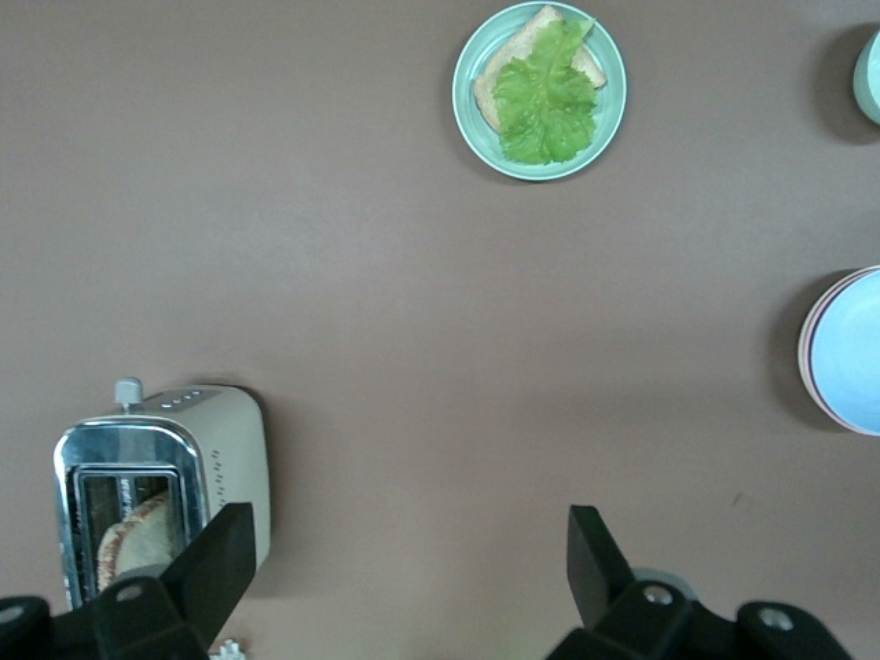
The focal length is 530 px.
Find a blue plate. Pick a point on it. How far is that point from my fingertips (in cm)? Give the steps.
Where the fingertips would meet: at (410, 537), depth ≈ 16.4 cm
Blue plate: at (853, 351), depth ≈ 63.7 cm
Forward = object depth - fingertip depth = 63.7 - 16.4 = 47.3 cm
Right of the fingertips ≈ 50.3 cm
Down from the fingertips ≈ -4.4 cm
Straight-line distance = √(forward² + right² + down²) = √(47.3² + 50.3² + (-4.4)²) = 69.2 cm
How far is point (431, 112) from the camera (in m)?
0.641
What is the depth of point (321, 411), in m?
0.685
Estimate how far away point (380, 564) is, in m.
0.704
